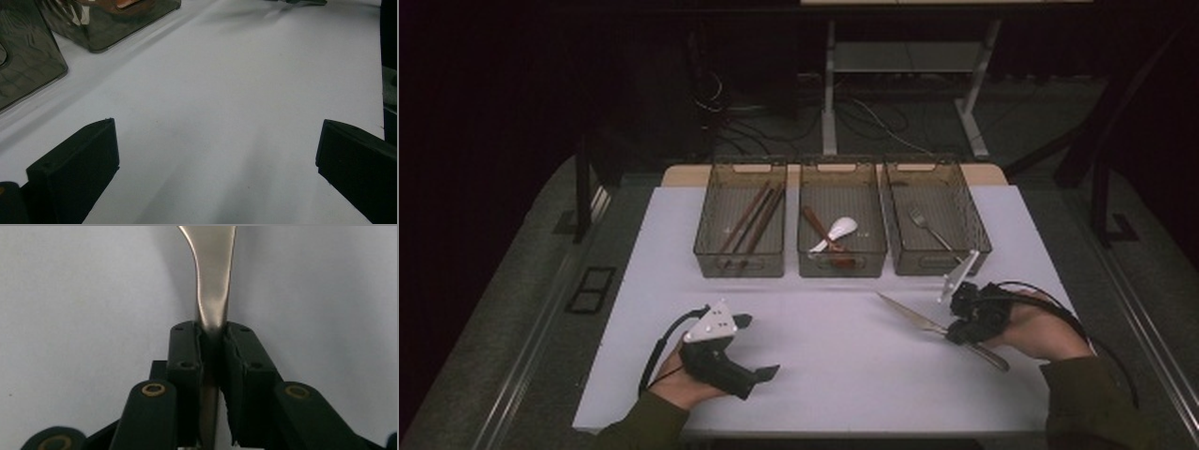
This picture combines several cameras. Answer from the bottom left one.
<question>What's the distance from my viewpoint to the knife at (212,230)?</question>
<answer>The depth is 7.9 cm.</answer>
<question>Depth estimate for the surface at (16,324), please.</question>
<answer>It's about 11.4 cm away.</answer>
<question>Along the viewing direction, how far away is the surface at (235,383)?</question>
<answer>It's roughly 7.8 cm from the lens.</answer>
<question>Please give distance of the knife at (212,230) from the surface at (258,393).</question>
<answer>My estimate is 4.5 cm.</answer>
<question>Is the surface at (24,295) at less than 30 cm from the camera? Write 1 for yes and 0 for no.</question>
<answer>1</answer>
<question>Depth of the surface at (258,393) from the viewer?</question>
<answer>Roughly 7.2 cm from the viewpoint.</answer>
